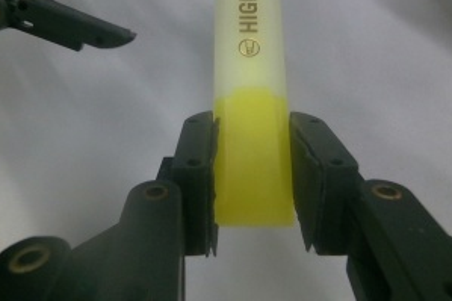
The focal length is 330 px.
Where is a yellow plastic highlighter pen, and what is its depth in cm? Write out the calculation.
Pixel: (251, 89)
Edges: (215, 82), (284, 82)
Size in the image = 284 - 215 = 69 px
Physical size ≈ 1.9 cm
Depth = focal length * physical size / size in the image = 330 * 1.9 / 69 = 9.1 cm
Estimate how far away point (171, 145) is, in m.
0.168
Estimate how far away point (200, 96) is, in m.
0.176
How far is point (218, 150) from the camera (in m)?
0.083
